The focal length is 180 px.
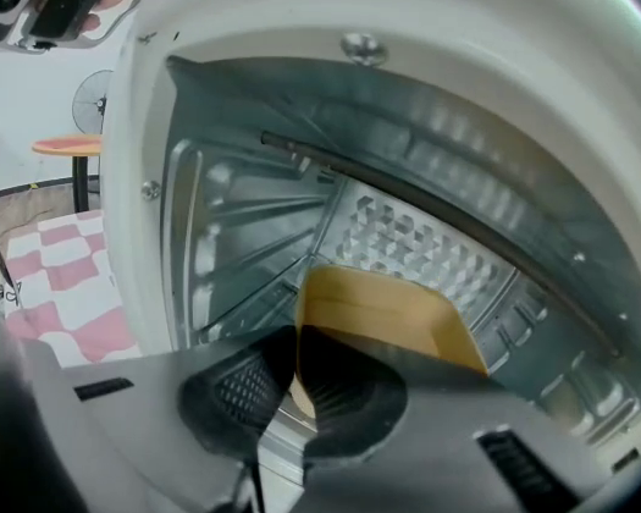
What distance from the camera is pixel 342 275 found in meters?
0.159

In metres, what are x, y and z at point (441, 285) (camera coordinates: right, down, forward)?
(0.178, 0.044, 0.249)

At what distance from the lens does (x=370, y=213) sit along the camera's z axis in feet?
0.850

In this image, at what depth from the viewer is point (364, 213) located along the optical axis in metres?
0.262

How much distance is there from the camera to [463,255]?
0.754ft

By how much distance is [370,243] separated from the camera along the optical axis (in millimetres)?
270

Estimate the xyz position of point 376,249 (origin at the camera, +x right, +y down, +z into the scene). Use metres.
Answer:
(0.083, -0.009, 0.270)

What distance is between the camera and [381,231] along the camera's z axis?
0.261m

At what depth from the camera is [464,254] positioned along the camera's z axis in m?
0.229

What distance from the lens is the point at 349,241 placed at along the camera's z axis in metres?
0.280

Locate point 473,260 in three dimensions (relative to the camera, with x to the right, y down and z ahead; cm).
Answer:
(21.7, 1.0, 22.6)

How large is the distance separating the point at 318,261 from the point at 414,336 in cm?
17.8

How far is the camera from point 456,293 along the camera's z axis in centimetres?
24.4
